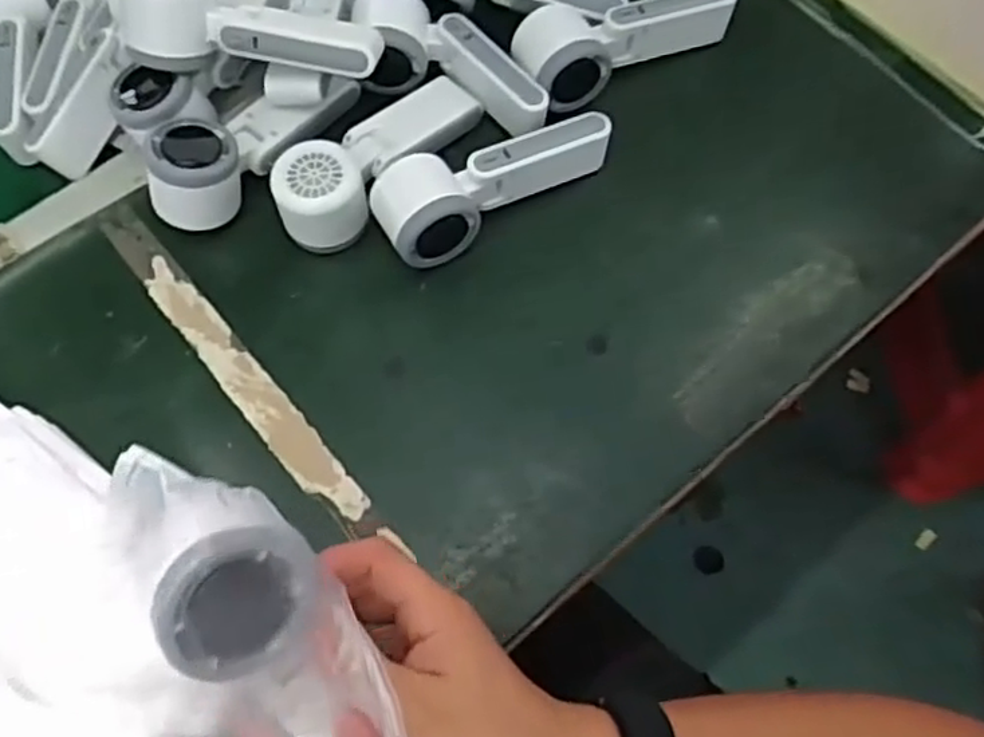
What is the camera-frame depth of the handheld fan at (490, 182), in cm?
56.4
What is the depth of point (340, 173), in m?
0.547
